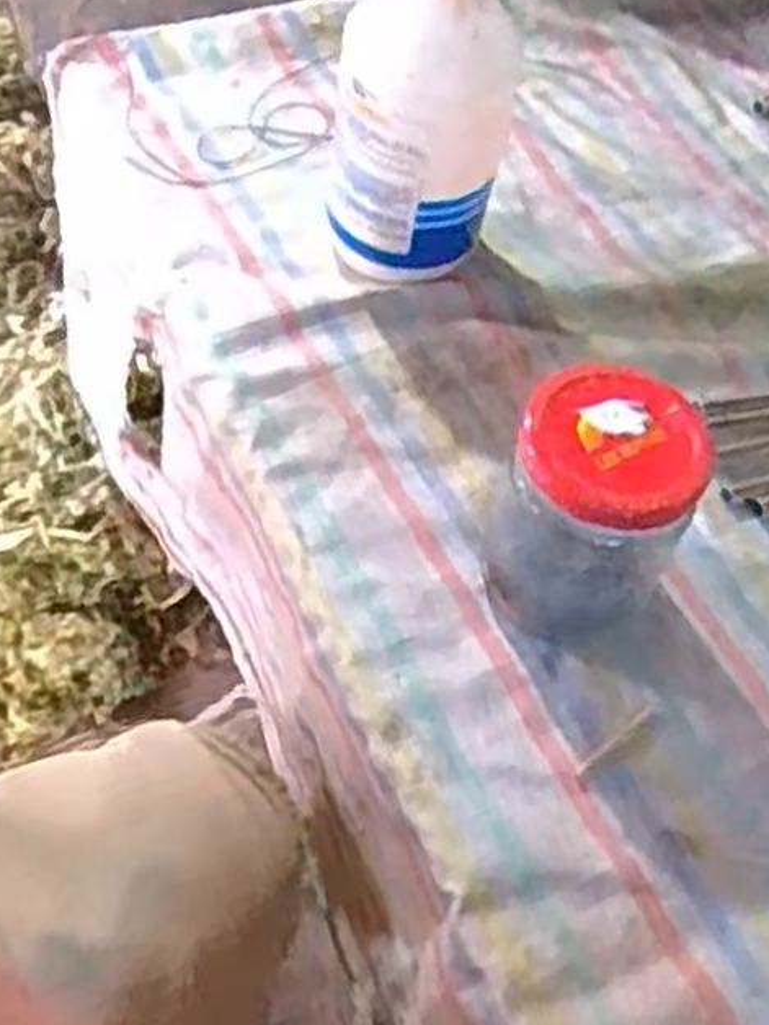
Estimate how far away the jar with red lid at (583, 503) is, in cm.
45.8
